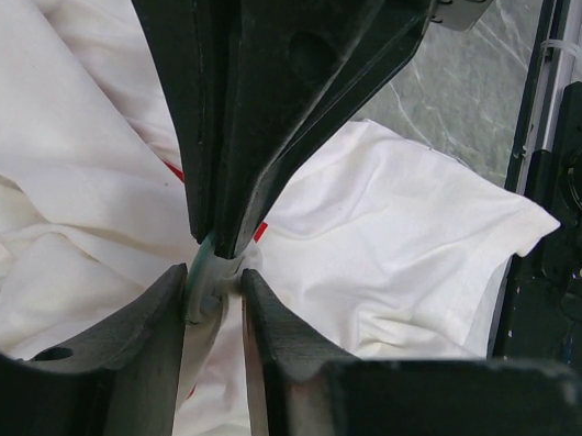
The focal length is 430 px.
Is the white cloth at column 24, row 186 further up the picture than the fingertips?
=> yes
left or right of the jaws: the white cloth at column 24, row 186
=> left
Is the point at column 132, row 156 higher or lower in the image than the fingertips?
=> higher
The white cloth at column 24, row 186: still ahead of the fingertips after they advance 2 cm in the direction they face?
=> yes
